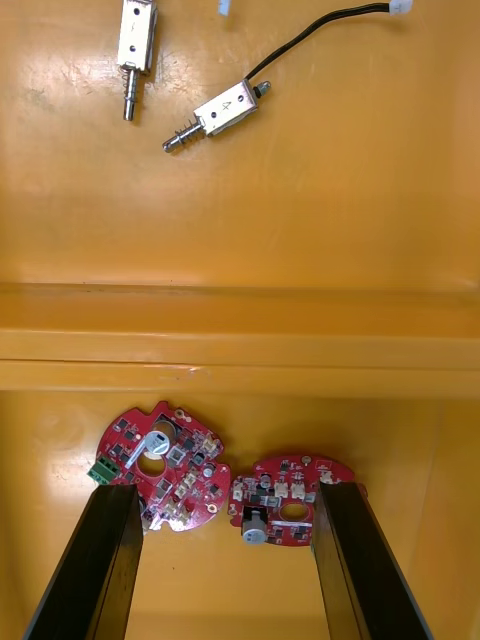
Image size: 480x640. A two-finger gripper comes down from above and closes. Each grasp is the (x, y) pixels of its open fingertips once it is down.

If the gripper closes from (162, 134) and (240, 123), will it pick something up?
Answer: No

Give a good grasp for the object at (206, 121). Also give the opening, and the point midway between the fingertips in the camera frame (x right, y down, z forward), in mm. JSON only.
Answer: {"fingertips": [[198, 86], [234, 151]], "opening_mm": 36, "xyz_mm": [-7, -99, 202]}

